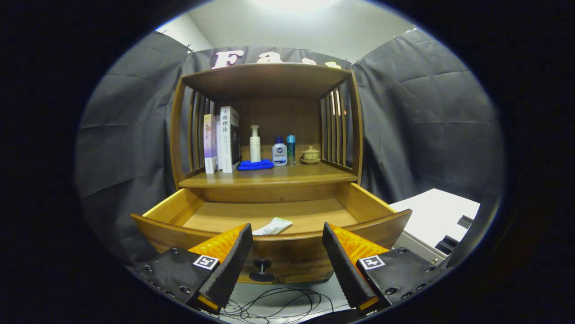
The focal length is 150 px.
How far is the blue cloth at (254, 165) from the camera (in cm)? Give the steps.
Real span ≈ 12.9 cm
Opposite edges: (238, 166), (273, 164)
Apparent span = √((273 − 238)² + (166 − 164)²) = 35 px
Depth = focal length × real span / apparent span = 150 × 12.9 / 35 = 55.3 cm
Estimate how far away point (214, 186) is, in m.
0.344
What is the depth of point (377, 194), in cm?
99.7
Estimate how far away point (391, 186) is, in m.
0.863
